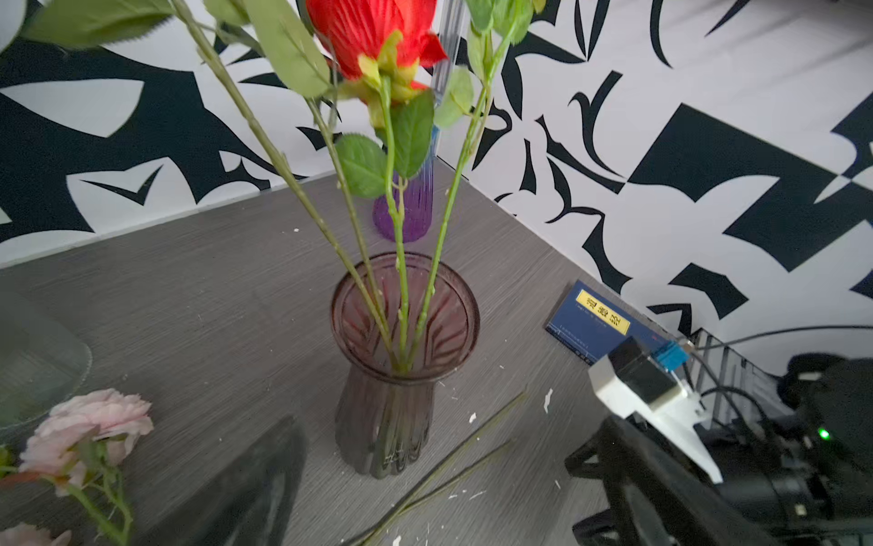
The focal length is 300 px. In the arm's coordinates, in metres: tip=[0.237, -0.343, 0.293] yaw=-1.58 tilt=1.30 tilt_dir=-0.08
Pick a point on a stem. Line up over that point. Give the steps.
Stem: pixel (268, 144)
Going straight down, the gripper lands: below the image
Offset right in the image ~ -0.092 m
Offset up in the image ~ 0.112 m
Image right, in the arm's axes = (cos(yaw), sin(yaw)) = (cos(-1.58), sin(-1.58)) = (-0.009, -1.000)
Image up, in the arm's axes = (-sin(yaw), cos(yaw)) = (1.000, -0.009)
Move = offset right * image right + offset up * image up = -0.092 * (-0.009, -1.000) + 0.112 * (1.000, -0.009) = (0.113, 0.091) m
Goal = tip + move = (0.237, -0.343) + (0.113, 0.091) = (0.350, -0.252) m
Length of the move = sqrt(0.113**2 + 0.091**2) = 0.145 m
Lined up before moving (within 0.02 m)? 0.145 >= 0.02, so no
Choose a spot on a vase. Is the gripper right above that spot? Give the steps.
Vase: pixel (371, 450)
Going straight down, the gripper lands: below the image
Offset right in the image ~ -0.020 m
Offset up in the image ~ 0.059 m
Image right, in the arm's axes = (cos(yaw), sin(yaw)) = (cos(-1.58), sin(-1.58)) = (-0.009, -1.000)
Image up, in the arm's axes = (-sin(yaw), cos(yaw)) = (1.000, -0.009)
Move = offset right * image right + offset up * image up = -0.020 * (-0.009, -1.000) + 0.059 * (1.000, -0.009) = (0.059, 0.019) m
Goal = tip + move = (0.237, -0.343) + (0.059, 0.019) = (0.296, -0.324) m
Length of the move = sqrt(0.059**2 + 0.019**2) = 0.062 m
Lined up (within 0.02 m)? 0.062 >= 0.02, so no
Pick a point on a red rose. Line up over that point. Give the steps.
Red rose: pixel (356, 23)
Going straight down, the gripper lands: below the image
Offset right in the image ~ -0.058 m
Offset up in the image ~ 0.146 m
Image right, in the arm's axes = (cos(yaw), sin(yaw)) = (cos(-1.58), sin(-1.58)) = (-0.009, -1.000)
Image up, in the arm's axes = (-sin(yaw), cos(yaw)) = (1.000, -0.009)
Move = offset right * image right + offset up * image up = -0.058 * (-0.009, -1.000) + 0.146 * (1.000, -0.009) = (0.147, 0.057) m
Goal = tip + move = (0.237, -0.343) + (0.147, 0.057) = (0.384, -0.286) m
Length of the move = sqrt(0.147**2 + 0.057**2) = 0.158 m
Lined up before moving (within 0.02 m)? 0.158 >= 0.02, so no
